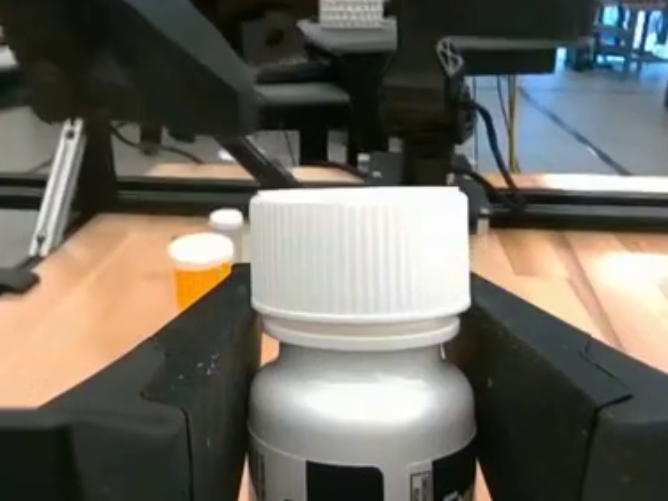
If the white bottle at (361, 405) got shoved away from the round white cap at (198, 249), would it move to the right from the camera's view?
yes
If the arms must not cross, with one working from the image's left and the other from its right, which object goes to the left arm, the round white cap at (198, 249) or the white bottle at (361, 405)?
the round white cap
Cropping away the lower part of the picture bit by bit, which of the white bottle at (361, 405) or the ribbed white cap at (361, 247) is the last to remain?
the ribbed white cap
